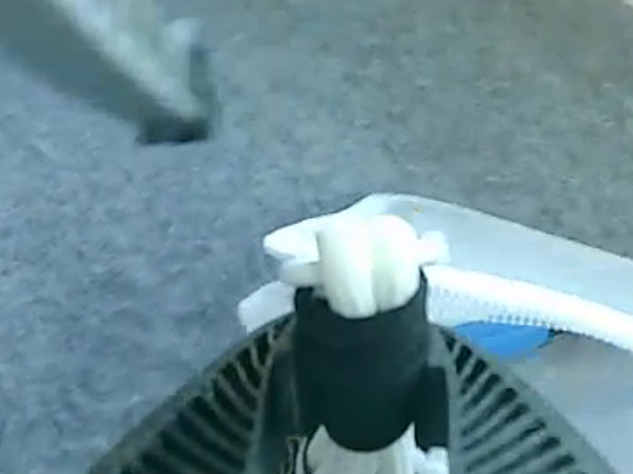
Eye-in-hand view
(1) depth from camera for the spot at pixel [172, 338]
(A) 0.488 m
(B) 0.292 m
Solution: B
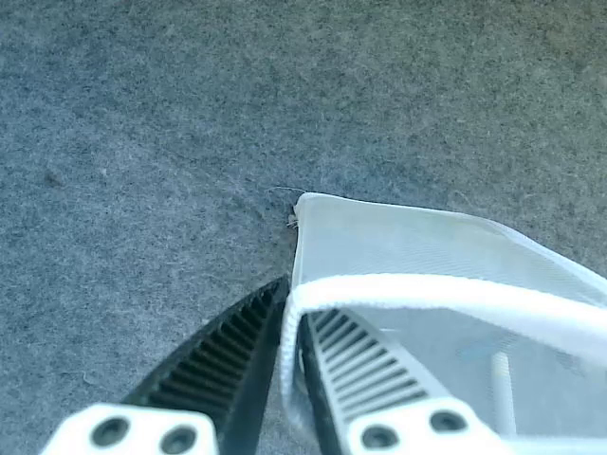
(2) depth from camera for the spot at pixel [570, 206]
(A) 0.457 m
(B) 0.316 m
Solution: B
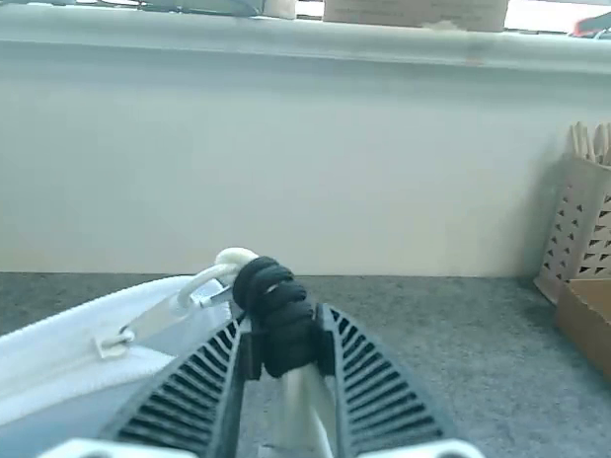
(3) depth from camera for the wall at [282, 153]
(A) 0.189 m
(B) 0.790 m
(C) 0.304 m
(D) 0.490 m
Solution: D
